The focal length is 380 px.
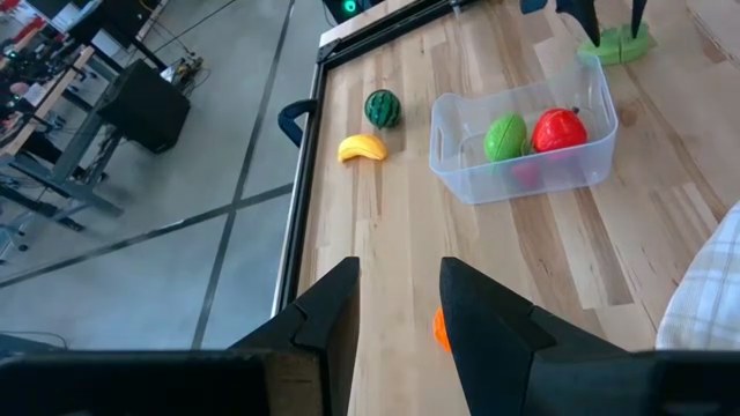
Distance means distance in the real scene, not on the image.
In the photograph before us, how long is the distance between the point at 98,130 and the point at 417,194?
3504mm

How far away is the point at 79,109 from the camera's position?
330.2cm

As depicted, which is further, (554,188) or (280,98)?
(280,98)

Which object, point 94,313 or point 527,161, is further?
point 94,313

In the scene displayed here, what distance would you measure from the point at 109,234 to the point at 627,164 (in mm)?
3502

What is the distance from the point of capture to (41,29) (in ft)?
9.708

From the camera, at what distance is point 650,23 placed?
1.633ft

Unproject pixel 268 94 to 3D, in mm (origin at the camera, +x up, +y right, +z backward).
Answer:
(906, -805, -2898)

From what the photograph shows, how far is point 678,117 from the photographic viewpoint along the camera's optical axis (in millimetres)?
415

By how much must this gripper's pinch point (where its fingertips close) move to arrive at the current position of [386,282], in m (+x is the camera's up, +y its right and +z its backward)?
(-0.075, 0.009, -0.385)

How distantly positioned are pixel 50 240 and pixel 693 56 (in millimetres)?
4616

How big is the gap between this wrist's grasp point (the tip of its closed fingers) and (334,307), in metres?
0.040

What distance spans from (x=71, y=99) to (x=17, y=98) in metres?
0.407

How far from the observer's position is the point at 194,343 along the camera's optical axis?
6.107 ft

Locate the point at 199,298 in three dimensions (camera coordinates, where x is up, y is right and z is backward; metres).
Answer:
(-0.478, -0.941, -2.025)

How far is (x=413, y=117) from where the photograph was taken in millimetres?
636

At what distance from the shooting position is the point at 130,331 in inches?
85.68

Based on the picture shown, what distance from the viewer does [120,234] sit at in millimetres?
2876

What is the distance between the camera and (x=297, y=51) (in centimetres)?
304.6

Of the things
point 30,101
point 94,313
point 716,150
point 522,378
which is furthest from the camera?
point 30,101

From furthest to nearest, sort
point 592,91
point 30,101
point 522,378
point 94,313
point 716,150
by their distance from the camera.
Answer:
point 30,101
point 94,313
point 592,91
point 716,150
point 522,378

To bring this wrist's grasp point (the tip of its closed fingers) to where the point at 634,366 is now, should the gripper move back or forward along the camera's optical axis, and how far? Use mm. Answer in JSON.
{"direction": "back", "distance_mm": 70}

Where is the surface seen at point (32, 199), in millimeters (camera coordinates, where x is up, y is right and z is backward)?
(101, -2965, -3232)

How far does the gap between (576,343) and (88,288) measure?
11.118 feet

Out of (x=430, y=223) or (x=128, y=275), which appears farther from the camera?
(x=128, y=275)

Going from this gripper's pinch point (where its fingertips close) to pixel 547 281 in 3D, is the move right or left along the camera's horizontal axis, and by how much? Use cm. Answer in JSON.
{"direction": "right", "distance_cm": 17.6}

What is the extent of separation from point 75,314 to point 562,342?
3344 millimetres
